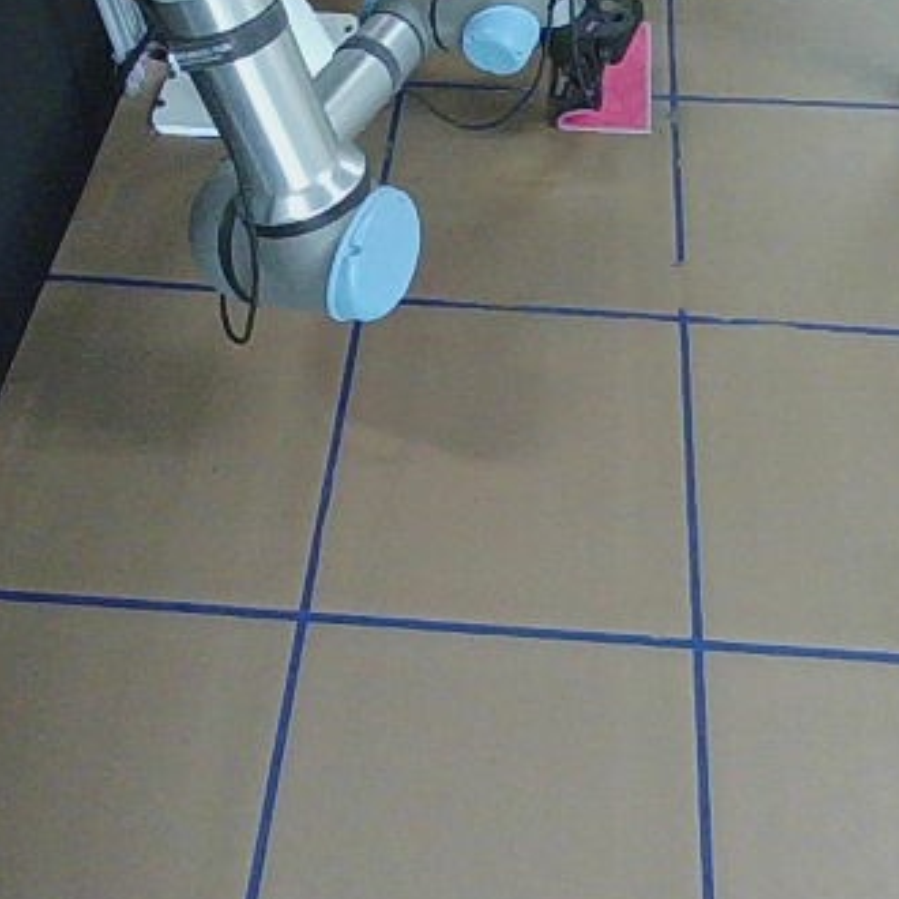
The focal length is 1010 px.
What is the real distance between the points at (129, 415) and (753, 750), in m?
0.76
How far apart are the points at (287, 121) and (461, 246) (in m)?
0.55
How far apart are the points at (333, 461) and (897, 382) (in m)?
0.66
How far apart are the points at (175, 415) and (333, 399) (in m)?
0.18
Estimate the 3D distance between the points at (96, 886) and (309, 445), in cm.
46.1
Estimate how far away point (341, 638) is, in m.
1.01
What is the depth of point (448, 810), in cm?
91.9
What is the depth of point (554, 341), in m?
1.22
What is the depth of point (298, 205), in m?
0.80
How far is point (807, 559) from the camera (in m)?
1.06
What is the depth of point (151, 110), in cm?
144.4
